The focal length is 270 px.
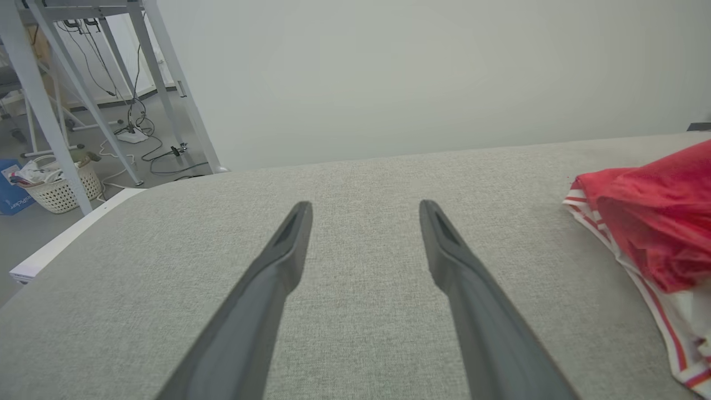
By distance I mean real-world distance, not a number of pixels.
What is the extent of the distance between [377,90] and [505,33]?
0.860ft

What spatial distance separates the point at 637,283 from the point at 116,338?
0.394 meters

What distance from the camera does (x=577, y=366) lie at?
0.155 m

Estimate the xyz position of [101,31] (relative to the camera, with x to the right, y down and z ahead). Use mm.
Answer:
(-1792, -1112, 1795)

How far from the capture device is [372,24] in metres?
0.502

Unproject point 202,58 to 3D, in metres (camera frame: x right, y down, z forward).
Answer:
(-0.315, -0.270, 0.543)

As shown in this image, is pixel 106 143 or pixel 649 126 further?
pixel 106 143

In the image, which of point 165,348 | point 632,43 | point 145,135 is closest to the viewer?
point 165,348

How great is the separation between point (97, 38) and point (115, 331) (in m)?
2.635

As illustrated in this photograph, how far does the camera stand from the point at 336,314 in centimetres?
19.6

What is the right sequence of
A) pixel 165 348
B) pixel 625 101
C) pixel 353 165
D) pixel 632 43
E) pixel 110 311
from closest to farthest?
pixel 165 348, pixel 110 311, pixel 353 165, pixel 632 43, pixel 625 101

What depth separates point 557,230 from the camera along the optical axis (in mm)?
242

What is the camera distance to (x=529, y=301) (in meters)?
0.190

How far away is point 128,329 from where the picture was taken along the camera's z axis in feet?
0.664

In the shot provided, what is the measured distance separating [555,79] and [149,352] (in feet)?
2.460

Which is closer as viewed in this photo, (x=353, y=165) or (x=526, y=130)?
(x=353, y=165)

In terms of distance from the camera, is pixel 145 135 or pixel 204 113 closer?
pixel 204 113

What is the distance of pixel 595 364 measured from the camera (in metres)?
0.155

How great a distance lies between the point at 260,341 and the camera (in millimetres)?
61

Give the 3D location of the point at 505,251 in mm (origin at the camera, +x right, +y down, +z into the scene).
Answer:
(126, 52, 228)

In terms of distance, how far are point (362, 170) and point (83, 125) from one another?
8.875ft

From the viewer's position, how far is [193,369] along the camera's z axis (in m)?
0.051

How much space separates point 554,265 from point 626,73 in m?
0.599
